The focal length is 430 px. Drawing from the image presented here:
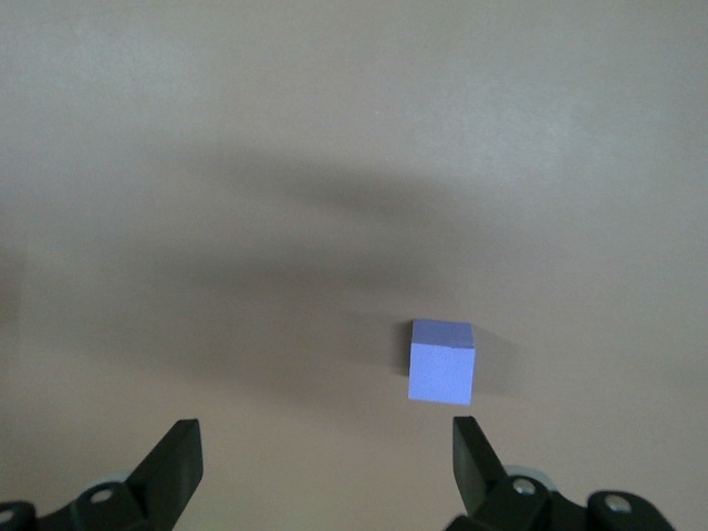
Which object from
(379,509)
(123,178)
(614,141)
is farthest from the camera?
(379,509)

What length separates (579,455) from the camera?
46.4cm

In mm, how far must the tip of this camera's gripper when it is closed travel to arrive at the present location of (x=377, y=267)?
298

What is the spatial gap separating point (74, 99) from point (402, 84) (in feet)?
1.179

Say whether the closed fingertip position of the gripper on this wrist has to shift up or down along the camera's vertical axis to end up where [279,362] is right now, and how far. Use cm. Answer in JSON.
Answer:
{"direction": "down", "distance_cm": 5.2}

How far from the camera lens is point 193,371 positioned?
52.6 cm

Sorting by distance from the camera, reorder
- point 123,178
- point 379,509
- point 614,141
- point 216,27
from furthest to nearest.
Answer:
point 379,509 > point 123,178 > point 216,27 > point 614,141

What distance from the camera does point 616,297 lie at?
41.8cm

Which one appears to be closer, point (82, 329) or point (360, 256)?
point (360, 256)

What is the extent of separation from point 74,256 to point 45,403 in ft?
0.739

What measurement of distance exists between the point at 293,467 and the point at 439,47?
501 millimetres

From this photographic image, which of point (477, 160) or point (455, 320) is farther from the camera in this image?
point (455, 320)

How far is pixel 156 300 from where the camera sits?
511 millimetres

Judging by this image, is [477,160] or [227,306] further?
[227,306]

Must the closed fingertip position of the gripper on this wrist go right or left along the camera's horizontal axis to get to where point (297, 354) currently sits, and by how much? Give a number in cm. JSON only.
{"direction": "left", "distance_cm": 5.8}

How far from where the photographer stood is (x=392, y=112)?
41.4 centimetres

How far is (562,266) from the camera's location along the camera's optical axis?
1.381ft

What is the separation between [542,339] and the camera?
1.448 ft

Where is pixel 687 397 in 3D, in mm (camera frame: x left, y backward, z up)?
(-335, -429, -132)

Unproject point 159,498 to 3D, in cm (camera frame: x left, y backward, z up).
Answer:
(5.4, -11.7, -6.4)

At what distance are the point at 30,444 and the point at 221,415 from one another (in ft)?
1.018

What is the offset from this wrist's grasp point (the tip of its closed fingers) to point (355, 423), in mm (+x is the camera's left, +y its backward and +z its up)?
(-10, -340, -124)

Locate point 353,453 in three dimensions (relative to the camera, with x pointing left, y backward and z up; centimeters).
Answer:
(0.4, -51.4, -22.4)

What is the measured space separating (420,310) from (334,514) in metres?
0.299

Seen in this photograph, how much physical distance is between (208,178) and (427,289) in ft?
0.865

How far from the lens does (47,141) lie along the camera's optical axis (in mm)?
485

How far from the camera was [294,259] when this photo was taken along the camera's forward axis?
46.8 centimetres
